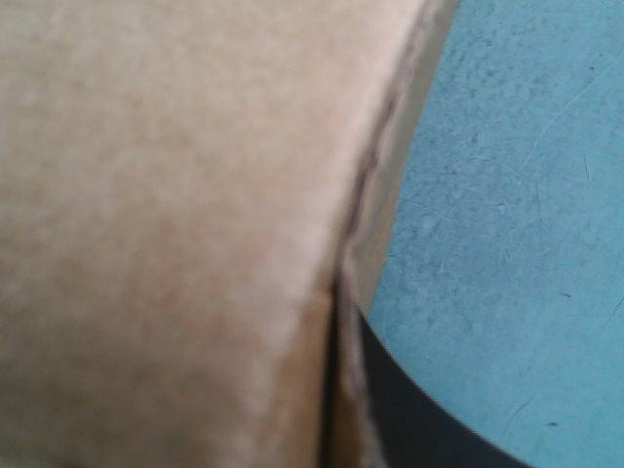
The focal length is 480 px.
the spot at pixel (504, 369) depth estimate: 21.5cm
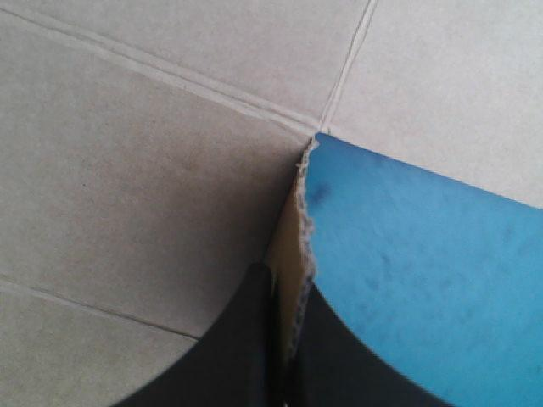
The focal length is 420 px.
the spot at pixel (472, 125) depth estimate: 16.6cm
